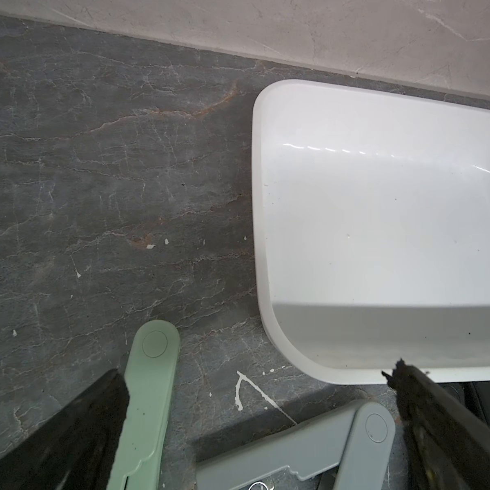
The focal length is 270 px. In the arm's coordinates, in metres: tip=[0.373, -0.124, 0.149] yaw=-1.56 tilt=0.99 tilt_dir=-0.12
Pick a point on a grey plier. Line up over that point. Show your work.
Grey plier: at (295, 445)
Going straight down, the gripper lands at: (230, 394)
Offset right in the picture ≈ 0.043 m
Offset up in the picture ≈ -0.028 m
Picture right, in the arm's axes = (cos(yaw), sin(yaw)) = (cos(-1.56), sin(-1.56)) = (0.011, -1.000)
Picture up, in the arm's axes = (-sin(yaw), cos(yaw)) = (1.000, 0.011)
Move = offset right × picture right + offset up × picture up = 0.043 × (0.011, -1.000) + (-0.028) × (1.000, 0.011) = (-0.028, -0.043) m
New position = tip + move = (0.373, -0.124) + (-0.028, -0.043) = (0.345, -0.167) m
Distance to move = √((-0.028)² + (-0.043)²) = 0.051 m
Lined up before moving (within 0.02 m)? 0.051 ≥ 0.02, so no
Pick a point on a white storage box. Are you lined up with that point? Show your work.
White storage box: at (257, 190)
Going straight down, the gripper lands at: (230, 394)
Offset right in the picture ≈ 0.006 m
Offset up in the picture ≈ 0.122 m
Picture right, in the arm's axes = (cos(yaw), sin(yaw)) = (cos(-1.56), sin(-1.56)) = (0.011, -1.000)
Picture up, in the arm's axes = (-sin(yaw), cos(yaw)) = (1.000, 0.011)
Move = offset right × picture right + offset up × picture up = 0.006 × (0.011, -1.000) + 0.122 × (1.000, 0.011) = (0.122, -0.005) m
New position = tip + move = (0.373, -0.124) + (0.122, -0.005) = (0.495, -0.129) m
Distance to move = √(0.122² + (-0.005)²) = 0.122 m
Lined up (within 0.02 m)? 0.122 ≥ 0.02, so no
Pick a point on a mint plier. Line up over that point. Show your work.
Mint plier: at (146, 403)
Going straight down, the gripper lands at: (230, 394)
Offset right in the picture ≈ -0.056 m
Offset up in the picture ≈ -0.005 m
Picture right, in the arm's axes = (cos(yaw), sin(yaw)) = (cos(-1.56), sin(-1.56)) = (0.011, -1.000)
Picture up, in the arm's axes = (-sin(yaw), cos(yaw)) = (1.000, 0.011)
Move = offset right × picture right + offset up × picture up = -0.056 × (0.011, -1.000) + (-0.005) × (1.000, 0.011) = (-0.006, 0.056) m
New position = tip + move = (0.373, -0.124) + (-0.006, 0.056) = (0.367, -0.068) m
Distance to move = √((-0.006)² + 0.056²) = 0.056 m
Lined up before moving (within 0.02 m)? 0.056 ≥ 0.02, so no
